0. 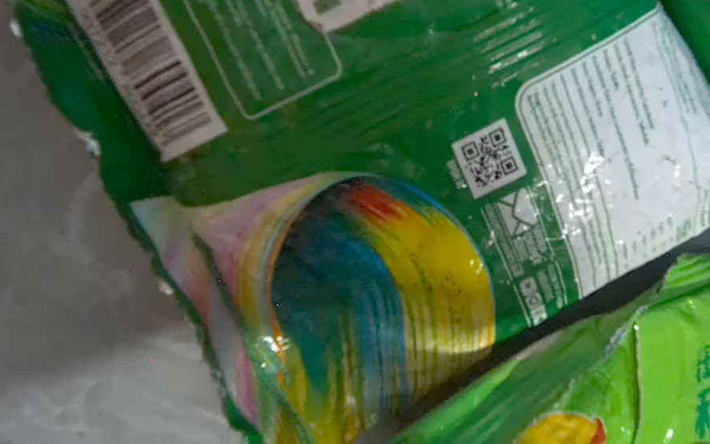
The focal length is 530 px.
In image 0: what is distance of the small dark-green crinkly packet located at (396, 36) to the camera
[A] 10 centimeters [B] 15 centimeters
[A]
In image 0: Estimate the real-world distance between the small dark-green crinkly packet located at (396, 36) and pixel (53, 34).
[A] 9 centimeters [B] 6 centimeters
[B]
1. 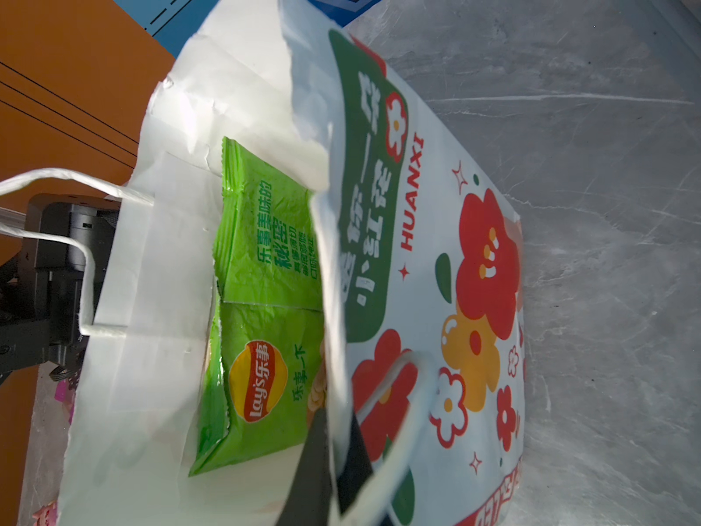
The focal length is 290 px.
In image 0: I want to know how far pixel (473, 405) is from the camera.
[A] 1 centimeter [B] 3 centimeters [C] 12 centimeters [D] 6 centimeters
[C]
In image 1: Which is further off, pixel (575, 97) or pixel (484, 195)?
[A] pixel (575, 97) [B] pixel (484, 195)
[A]
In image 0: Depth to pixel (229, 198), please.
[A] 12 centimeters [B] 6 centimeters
[A]
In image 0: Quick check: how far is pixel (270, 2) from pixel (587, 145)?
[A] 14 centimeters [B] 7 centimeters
[B]
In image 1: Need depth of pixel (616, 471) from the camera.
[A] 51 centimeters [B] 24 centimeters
[B]
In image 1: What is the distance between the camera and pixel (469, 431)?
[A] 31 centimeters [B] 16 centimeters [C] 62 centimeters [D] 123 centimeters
[B]
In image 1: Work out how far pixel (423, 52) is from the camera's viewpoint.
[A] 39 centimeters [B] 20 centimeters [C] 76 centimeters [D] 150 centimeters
[A]
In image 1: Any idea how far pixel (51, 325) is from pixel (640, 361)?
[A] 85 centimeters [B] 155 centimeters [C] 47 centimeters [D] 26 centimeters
[C]
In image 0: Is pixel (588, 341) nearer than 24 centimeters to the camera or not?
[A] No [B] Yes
[B]
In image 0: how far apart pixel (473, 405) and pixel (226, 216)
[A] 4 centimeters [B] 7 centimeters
[B]
